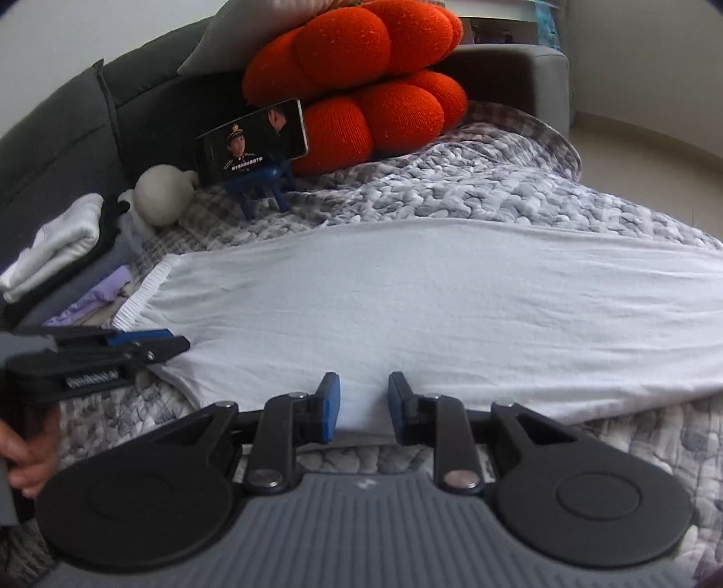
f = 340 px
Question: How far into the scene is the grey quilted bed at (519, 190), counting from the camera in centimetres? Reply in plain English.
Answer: The range from the camera to the grey quilted bed at (519, 190) is 26.4cm.

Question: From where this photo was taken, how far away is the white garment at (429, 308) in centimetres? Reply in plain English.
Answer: The z-distance from the camera to the white garment at (429, 308) is 19.0cm.

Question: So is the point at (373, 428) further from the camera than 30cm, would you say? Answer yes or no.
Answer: no

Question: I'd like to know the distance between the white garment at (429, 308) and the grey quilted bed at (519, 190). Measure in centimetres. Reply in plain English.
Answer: From the white garment at (429, 308) to the grey quilted bed at (519, 190) it is 16.0cm.

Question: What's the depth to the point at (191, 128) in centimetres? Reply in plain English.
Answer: The distance from the camera to the point at (191, 128) comes out to 56.0cm.

